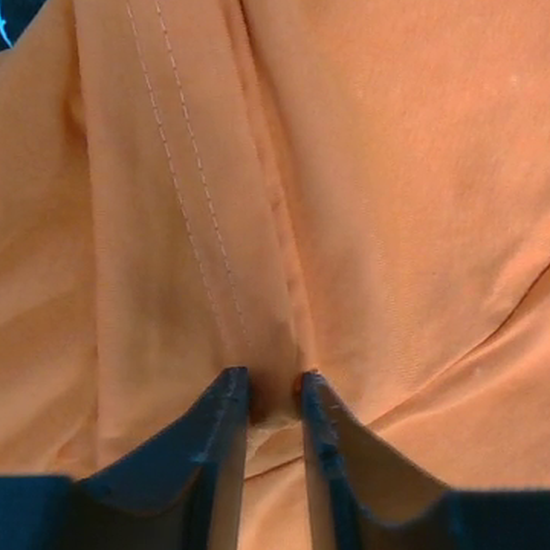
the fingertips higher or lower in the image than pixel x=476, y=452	Higher.
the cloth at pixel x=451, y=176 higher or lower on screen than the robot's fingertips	Higher.
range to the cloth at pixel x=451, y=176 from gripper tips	69 mm.
